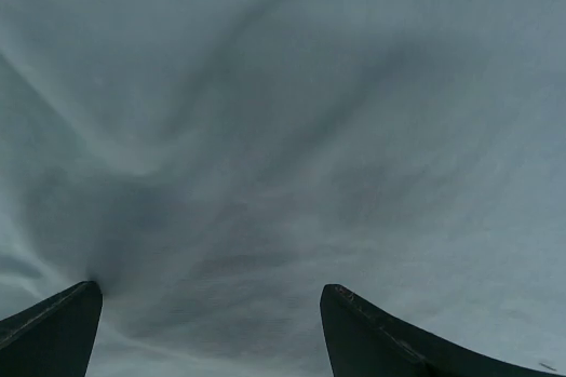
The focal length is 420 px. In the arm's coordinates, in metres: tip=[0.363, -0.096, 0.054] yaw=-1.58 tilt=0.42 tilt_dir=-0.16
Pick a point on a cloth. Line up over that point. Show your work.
Cloth: pixel (216, 148)
Going straight down, the gripper lands at: (208, 248)
Offset right in the picture ≈ 0.004 m
Offset up in the picture ≈ 0.043 m
Picture right, in the arm's axes = (cos(yaw), sin(yaw)) = (cos(-1.58), sin(-1.58)) = (-0.009, -1.000)
Picture up, in the arm's axes = (-sin(yaw), cos(yaw)) = (1.000, -0.009)
Move = offset right × picture right + offset up × picture up = 0.004 × (-0.009, -1.000) + 0.043 × (1.000, -0.009) = (0.043, -0.004) m
Target = tip + move = (0.363, -0.096) + (0.043, -0.004) = (0.406, -0.100) m
Length of the move = √(0.043² + (-0.004)²) = 0.043 m
Lined up before the move (within 0.02 m)? 0.043 ≥ 0.02, so no
